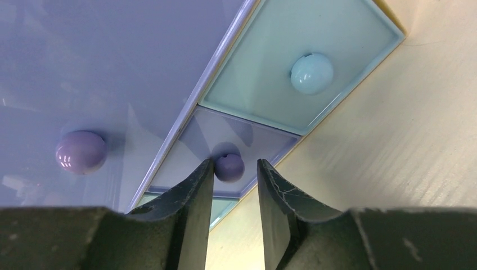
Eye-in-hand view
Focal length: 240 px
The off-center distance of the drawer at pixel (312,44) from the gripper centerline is three centimetres right.
